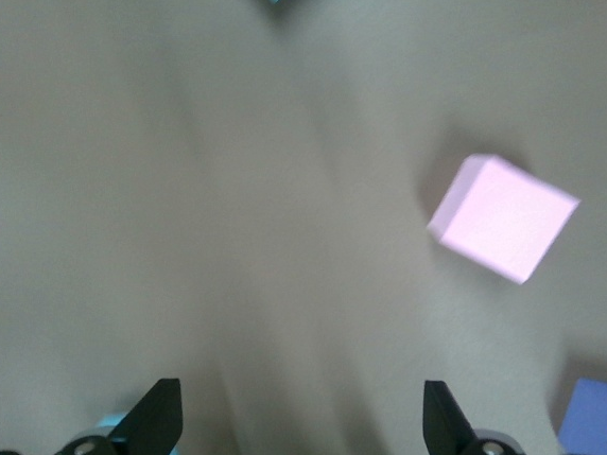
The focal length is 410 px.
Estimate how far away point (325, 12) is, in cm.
29.9
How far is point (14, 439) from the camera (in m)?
0.408
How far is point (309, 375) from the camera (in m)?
0.362
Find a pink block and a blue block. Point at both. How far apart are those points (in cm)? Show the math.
Pink block: pixel (500, 216), depth: about 26.1 cm
Blue block: pixel (602, 405), depth: about 30.8 cm
Offset across the image: about 17.0 cm
Depth offset = 30.8 - 26.1 = 4.7 cm
Straight-line distance = sqrt(offset across the image^2 + depth offset^2) = sqrt(17.0^2 + 4.7^2) = 17.6 cm
